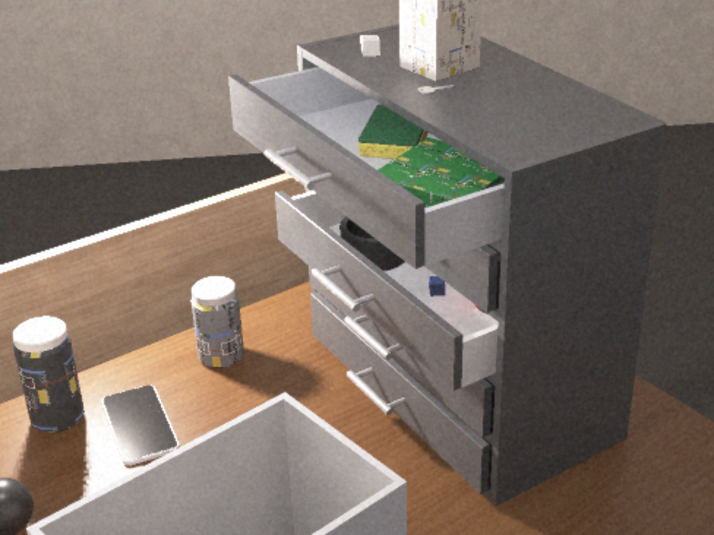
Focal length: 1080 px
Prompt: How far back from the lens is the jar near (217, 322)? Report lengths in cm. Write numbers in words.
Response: one hundred fifty-eight centimetres

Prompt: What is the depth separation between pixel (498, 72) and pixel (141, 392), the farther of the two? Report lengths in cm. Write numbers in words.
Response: twenty-one centimetres

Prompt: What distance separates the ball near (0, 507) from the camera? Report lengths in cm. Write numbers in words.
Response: one hundred thirty-one centimetres

